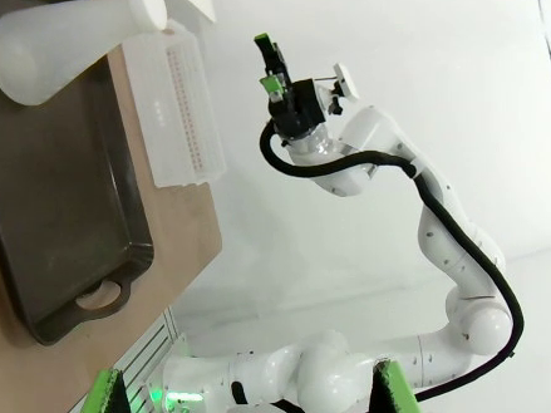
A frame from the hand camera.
**Question:** Distance of the spot at pixel (433, 113) from the lens in m?
**Answer:** About 1.60m

**Question:** Checking: how far is the spot at pixel (537, 155) from my camera right now in m?
**Answer:** About 1.58m

**Question:** What depth does the camera see the spot at pixel (375, 64) at in m?
**Answer:** About 1.58m

**Question:** Would you say the spot at pixel (53, 320) lies more than 0.9m from where the camera is?
**Answer:** No

**Question:** the spot at pixel (466, 23) further from lens than the spot at pixel (207, 209)
**Answer:** Yes

**Question:** Taking depth into account, what's the distance between the spot at pixel (53, 320) and the spot at pixel (433, 113) in m?
**Answer:** About 1.52m

**Question:** The spot at pixel (466, 23) from the spot at pixel (534, 289), distance in m?
**Answer:** About 1.10m

